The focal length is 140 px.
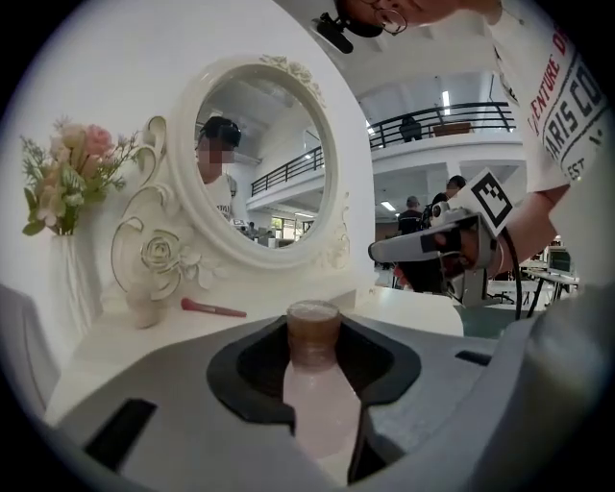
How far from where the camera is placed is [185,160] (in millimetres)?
180

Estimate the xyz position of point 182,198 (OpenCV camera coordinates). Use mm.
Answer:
(-206, -76, 186)

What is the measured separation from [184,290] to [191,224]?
114mm

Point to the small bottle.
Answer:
[316,390]

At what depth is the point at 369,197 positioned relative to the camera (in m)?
0.87

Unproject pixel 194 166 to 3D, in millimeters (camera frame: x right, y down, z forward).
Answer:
(-197, -135, 195)

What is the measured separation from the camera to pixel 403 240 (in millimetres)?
145

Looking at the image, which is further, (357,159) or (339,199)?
(357,159)

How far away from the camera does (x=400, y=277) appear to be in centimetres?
18.0

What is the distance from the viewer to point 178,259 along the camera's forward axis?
0.19 m

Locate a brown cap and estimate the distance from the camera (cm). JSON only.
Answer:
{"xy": [314, 331], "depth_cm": 7.6}

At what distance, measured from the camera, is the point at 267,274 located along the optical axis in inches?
12.82

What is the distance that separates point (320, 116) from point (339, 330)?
0.67m

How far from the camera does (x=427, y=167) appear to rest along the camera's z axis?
6.688 feet

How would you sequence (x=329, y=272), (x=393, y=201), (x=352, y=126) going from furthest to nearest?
(x=393, y=201), (x=352, y=126), (x=329, y=272)

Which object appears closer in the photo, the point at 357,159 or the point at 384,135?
the point at 357,159

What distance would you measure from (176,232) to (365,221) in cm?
81.2

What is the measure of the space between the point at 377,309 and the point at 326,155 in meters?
0.59

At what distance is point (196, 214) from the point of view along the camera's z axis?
205 mm
